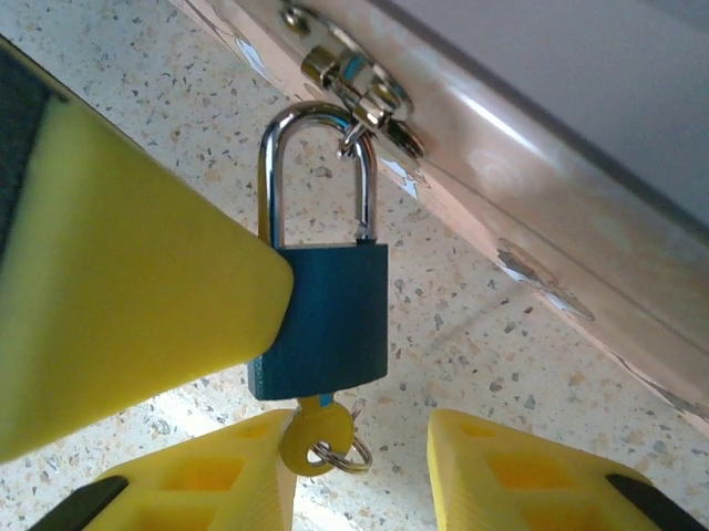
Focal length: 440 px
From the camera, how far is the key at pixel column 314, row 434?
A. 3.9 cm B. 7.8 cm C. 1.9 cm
B. 7.8 cm
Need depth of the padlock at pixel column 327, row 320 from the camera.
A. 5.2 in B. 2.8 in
B. 2.8 in
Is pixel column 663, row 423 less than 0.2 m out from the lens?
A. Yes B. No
A. Yes
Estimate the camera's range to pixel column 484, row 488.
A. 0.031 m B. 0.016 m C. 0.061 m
C. 0.061 m
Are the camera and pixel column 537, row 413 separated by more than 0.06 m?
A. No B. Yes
B. Yes
